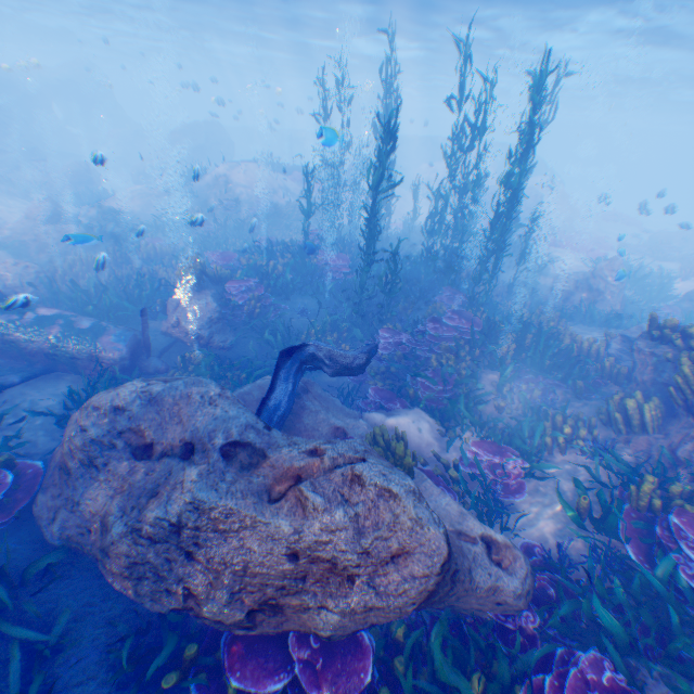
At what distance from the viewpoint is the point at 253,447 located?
476cm

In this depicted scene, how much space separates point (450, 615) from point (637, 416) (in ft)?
17.3

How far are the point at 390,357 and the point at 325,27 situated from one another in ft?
98.2

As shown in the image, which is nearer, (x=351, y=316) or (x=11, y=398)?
(x=11, y=398)

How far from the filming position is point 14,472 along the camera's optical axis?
228 inches

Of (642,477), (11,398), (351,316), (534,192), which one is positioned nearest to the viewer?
(642,477)

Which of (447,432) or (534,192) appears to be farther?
(534,192)

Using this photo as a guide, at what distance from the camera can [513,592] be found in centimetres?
439

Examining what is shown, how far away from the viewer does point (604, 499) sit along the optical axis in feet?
18.4

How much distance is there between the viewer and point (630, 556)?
4.97 meters

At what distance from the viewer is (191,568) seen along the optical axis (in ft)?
13.0

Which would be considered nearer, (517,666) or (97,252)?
(517,666)

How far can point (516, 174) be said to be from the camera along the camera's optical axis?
9367 millimetres

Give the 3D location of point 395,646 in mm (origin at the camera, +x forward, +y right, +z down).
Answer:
(4750, 661, 4104)

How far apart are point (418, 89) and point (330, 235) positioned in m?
51.2

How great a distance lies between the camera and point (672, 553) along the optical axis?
4738 mm

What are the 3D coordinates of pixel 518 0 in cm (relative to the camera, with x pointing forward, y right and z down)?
(1880, 931, -1877)

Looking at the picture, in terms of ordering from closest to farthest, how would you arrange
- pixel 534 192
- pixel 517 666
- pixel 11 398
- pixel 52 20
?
pixel 517 666 → pixel 11 398 → pixel 534 192 → pixel 52 20

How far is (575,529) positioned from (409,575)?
3.91m

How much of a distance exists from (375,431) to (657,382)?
6.13 meters

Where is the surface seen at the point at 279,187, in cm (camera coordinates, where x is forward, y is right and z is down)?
(2256, -441, -1040)

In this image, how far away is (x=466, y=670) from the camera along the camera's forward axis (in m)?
4.29

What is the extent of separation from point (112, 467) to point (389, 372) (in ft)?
22.2
